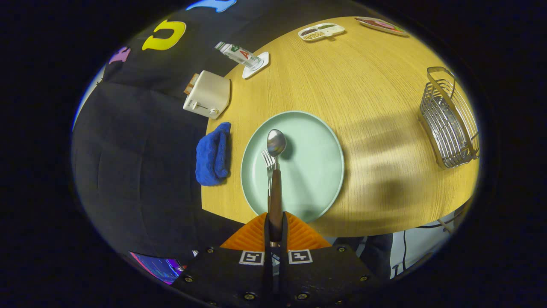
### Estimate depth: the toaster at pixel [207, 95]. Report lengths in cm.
37.0 centimetres.

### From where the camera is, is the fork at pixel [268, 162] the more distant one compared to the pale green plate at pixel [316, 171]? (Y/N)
Y.

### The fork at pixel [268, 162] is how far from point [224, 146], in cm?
16.6 centimetres.

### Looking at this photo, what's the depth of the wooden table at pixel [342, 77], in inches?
7.2 inches.

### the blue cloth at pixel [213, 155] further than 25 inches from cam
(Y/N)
N.

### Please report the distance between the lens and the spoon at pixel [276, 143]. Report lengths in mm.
209 millimetres.

